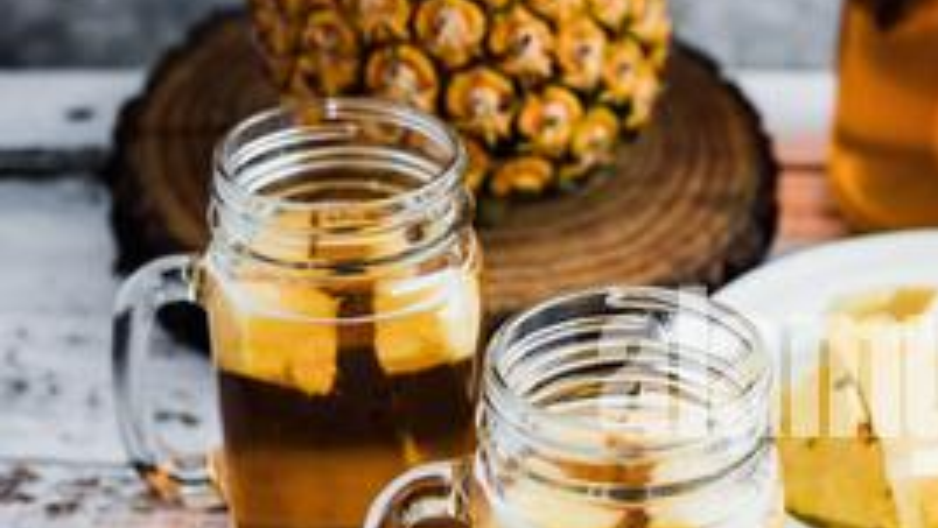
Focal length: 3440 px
Between pixel (498, 187) and the wooden slice trivet @ (530, 246), the distance is 23 mm.
The vector from pixel (764, 15) to pixel (558, 522) has a length of 420 mm.
The z-distance from the camera to the wooden slice trivet is 965 mm.
The depth of pixel (558, 522) is 751 mm.
The camera's distance to pixel (764, 15) is greater than its distance to pixel (498, 187) by 188 mm.
The scene depth at pixel (183, 407) is 932 mm.
